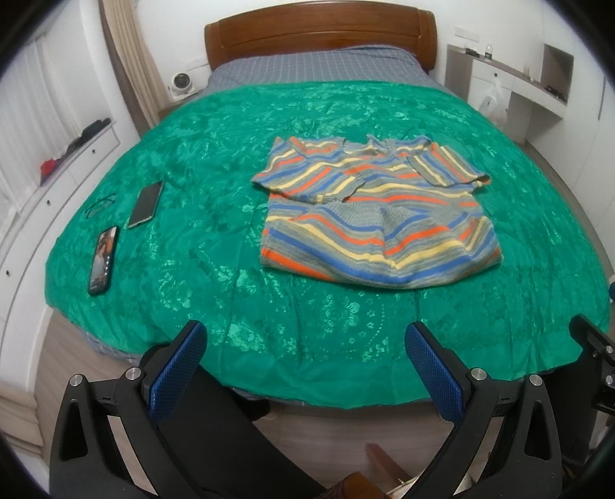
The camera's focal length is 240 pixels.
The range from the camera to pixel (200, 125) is 27.0 inches.
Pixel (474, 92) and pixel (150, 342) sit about 81.4 inches from each other.
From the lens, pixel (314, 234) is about 11.2 inches away.
